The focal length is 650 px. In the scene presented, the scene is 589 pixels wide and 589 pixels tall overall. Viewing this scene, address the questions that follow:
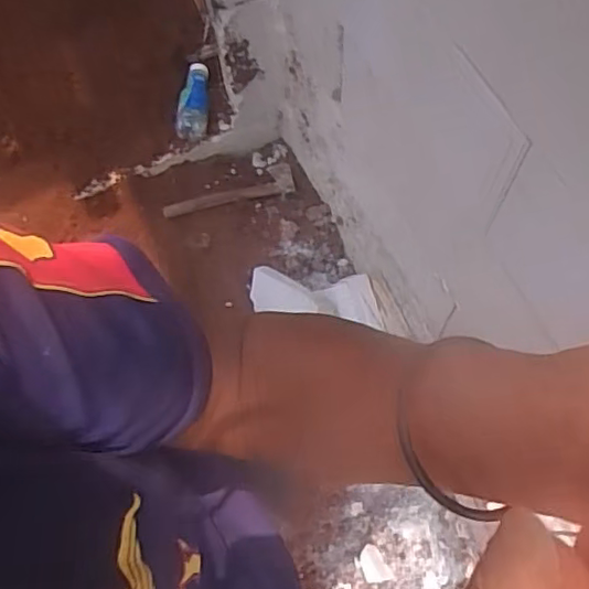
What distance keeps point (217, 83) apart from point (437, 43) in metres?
0.642

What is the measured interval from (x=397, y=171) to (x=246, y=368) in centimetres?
84.3

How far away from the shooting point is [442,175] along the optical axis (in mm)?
1049

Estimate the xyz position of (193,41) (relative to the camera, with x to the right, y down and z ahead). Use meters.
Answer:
(-0.216, -0.542, 1.379)

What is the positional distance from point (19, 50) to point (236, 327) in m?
1.279

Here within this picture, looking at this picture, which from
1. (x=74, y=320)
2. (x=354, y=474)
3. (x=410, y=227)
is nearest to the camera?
(x=74, y=320)

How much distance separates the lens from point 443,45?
0.880 m

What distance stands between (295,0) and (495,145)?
40.1 centimetres

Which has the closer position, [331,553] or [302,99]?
[302,99]

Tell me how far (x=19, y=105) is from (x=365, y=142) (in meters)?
0.754

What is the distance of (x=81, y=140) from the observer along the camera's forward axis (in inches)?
53.14

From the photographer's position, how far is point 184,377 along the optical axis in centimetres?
29.3

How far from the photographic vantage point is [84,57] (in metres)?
1.362

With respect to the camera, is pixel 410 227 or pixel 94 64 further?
pixel 94 64

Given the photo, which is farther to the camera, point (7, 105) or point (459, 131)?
point (7, 105)

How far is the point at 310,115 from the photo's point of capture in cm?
121.7

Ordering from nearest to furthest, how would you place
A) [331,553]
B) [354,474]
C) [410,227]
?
[354,474], [410,227], [331,553]

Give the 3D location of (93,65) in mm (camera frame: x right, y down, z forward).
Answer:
(-415, -474, 1349)

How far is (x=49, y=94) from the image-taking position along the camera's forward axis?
53.46 inches

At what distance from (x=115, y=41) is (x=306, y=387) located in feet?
4.316

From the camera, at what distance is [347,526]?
1.383 m

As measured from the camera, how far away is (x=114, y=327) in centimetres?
28.2

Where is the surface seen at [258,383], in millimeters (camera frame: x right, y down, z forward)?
(-17, 42, 314)
